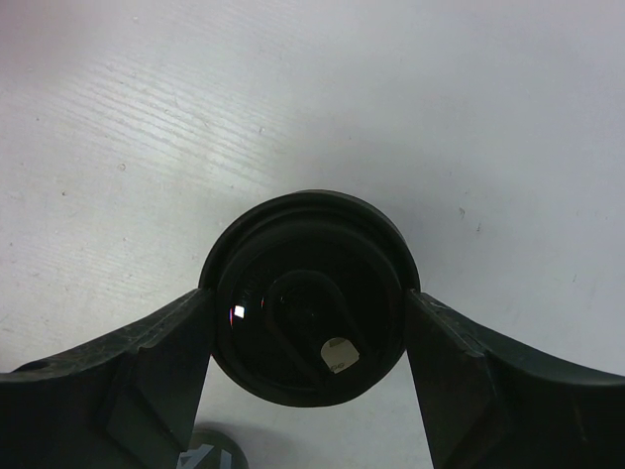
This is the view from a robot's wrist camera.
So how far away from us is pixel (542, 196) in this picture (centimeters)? 25.5
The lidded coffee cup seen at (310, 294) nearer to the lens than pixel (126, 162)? yes
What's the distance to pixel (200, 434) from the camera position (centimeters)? 25.9
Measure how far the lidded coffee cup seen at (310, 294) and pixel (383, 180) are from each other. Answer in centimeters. 12.4
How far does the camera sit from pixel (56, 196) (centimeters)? 23.2
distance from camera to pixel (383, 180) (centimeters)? 24.6
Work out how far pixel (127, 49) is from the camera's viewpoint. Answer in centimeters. 22.0
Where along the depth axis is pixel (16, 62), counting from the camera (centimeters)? 21.7
